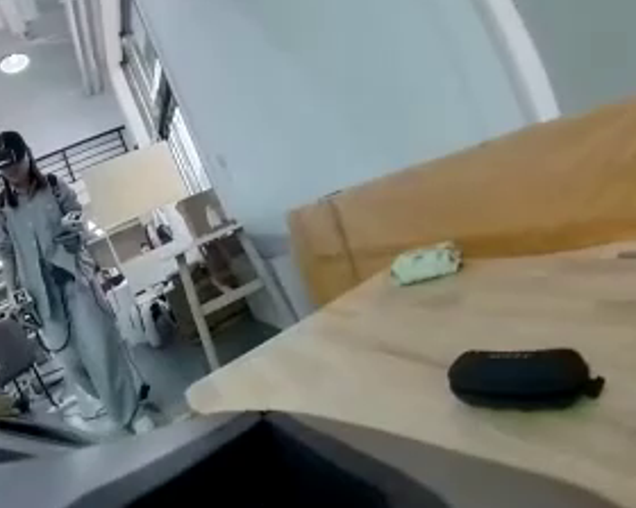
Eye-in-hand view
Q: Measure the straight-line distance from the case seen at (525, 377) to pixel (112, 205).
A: Approx. 3304 mm.
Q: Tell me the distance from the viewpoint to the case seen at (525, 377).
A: Approx. 343 mm.
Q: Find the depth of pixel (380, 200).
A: Approx. 1087 mm.
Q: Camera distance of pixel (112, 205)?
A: Approx. 2806 mm.
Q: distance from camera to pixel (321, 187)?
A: Approx. 1404 mm.
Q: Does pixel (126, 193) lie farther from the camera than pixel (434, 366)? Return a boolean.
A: True
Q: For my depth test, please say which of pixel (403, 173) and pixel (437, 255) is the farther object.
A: Pixel (403, 173).
